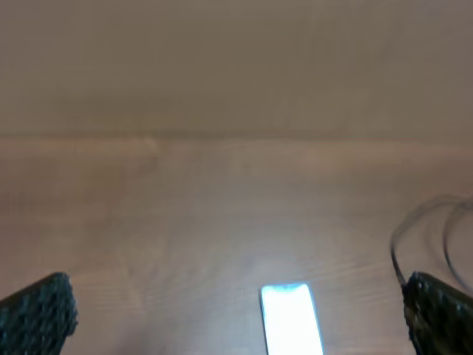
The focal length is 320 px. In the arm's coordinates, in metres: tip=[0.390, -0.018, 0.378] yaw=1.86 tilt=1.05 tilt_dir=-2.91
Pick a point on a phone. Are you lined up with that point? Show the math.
Phone: at (290, 319)
Going straight down, the gripper lands: below the image
Offset right in the image ~ 0.126 m
Offset up in the image ~ 0.059 m
Image right, in the arm's axes = (cos(yaw), sin(yaw)) = (cos(1.86), sin(1.86)) = (-0.285, 0.958)
Image up, in the arm's axes = (-sin(yaw), cos(yaw)) = (-0.958, -0.285)
Move = offset right * image right + offset up * image up = 0.126 * (-0.285, 0.958) + 0.059 * (-0.958, -0.285) = (-0.092, 0.104) m
Target = tip + move = (0.390, -0.018) + (-0.092, 0.104) = (0.298, 0.086) m
Length of the move = sqrt((-0.092)**2 + 0.104**2) = 0.139 m
Lined up (within 0.02 m)? 0.139 >= 0.02, so no
